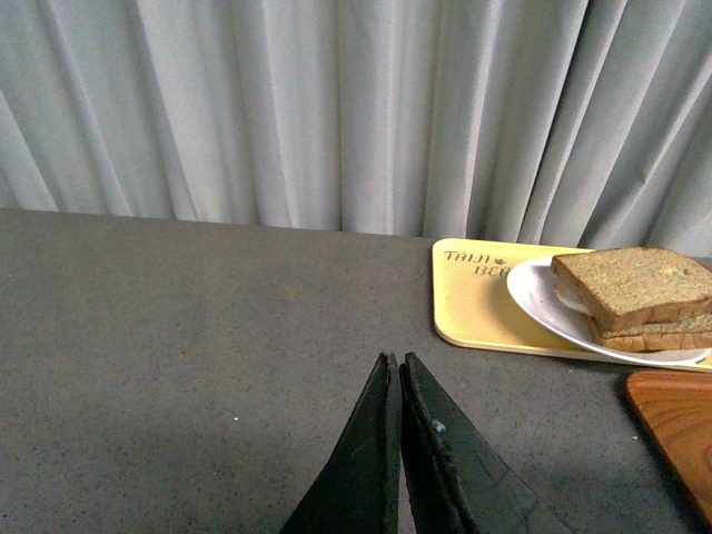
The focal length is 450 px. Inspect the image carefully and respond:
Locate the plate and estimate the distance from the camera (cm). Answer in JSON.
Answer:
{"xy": [539, 302], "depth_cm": 50.0}

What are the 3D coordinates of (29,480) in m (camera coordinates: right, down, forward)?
(-0.248, 0.158, 0.335)

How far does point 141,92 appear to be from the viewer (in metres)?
0.616

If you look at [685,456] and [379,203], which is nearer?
[685,456]

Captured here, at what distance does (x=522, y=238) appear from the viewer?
2.218ft

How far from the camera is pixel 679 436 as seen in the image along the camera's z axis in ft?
1.207

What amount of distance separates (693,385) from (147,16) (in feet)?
2.339

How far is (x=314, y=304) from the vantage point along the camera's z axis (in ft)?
1.758

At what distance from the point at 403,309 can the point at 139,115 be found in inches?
18.62

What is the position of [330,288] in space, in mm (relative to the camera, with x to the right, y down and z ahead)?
(-31, 20, 565)

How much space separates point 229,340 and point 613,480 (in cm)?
37.2

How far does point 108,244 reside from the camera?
2.205 ft

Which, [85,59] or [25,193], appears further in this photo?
[25,193]

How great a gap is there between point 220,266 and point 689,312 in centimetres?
54.4

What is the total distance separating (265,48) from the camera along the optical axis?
0.543 metres

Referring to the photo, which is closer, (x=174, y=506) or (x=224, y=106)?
(x=174, y=506)

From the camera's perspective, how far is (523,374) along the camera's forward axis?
1.416ft

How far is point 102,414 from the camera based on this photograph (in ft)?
1.277
